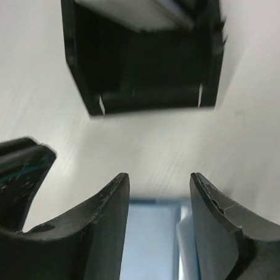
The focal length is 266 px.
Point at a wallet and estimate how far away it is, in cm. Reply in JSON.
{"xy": [154, 245], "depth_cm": 26.8}
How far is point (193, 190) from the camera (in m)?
0.131
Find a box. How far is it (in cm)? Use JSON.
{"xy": [142, 92], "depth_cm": 24.0}
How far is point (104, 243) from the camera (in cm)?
8.2
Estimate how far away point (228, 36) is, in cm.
27.4
